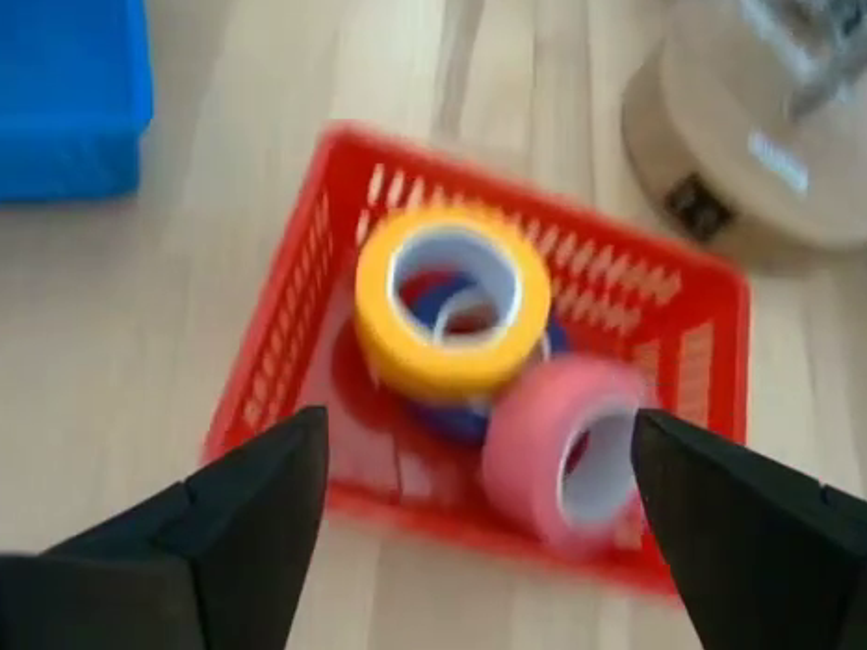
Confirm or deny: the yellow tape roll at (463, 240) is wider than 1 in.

yep

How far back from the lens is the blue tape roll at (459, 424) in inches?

7.9 in

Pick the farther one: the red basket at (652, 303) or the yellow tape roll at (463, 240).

the red basket

